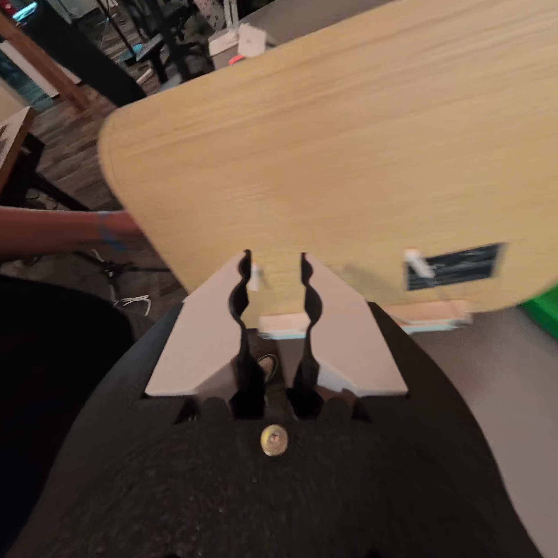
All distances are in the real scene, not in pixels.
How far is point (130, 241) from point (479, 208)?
416mm

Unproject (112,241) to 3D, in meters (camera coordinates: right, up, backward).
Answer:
(-0.252, 0.056, -0.354)

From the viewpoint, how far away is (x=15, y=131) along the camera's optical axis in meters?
1.240

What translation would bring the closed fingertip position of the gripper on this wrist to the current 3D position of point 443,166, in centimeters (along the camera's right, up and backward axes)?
(10.7, 5.7, 0.1)

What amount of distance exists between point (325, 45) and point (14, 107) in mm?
6101

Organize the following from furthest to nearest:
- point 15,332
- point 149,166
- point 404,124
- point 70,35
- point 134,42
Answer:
1. point 134,42
2. point 70,35
3. point 15,332
4. point 149,166
5. point 404,124

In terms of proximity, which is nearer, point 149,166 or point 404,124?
point 404,124

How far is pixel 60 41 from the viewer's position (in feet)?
2.759

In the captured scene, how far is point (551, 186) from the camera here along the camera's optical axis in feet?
0.497

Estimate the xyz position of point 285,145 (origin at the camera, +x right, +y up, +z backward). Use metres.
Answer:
(0.004, 0.088, -0.154)

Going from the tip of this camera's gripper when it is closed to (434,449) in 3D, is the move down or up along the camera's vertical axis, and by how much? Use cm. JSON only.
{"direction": "down", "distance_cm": 5.3}

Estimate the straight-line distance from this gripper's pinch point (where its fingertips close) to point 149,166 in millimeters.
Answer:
117

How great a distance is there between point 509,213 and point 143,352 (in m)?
0.236

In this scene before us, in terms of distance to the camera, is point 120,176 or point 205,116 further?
point 120,176

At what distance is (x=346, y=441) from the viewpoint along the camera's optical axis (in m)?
0.049

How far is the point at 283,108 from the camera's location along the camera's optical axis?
0.462ft

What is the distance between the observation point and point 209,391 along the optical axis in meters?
0.065

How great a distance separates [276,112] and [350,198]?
7.4 centimetres

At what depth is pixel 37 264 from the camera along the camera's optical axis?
2.093 meters

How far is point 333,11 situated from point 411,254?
1412mm

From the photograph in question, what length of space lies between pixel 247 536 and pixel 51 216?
458mm

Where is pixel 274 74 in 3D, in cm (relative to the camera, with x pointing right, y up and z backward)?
(-0.2, 11.5, -13.2)

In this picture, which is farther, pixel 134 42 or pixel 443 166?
pixel 134 42

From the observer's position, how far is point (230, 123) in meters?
0.149

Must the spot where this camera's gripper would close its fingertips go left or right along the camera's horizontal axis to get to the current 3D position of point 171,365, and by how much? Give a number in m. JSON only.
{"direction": "left", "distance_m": 0.031}

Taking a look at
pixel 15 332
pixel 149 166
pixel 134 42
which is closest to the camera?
pixel 149 166

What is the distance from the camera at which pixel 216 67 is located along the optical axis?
44.18 inches
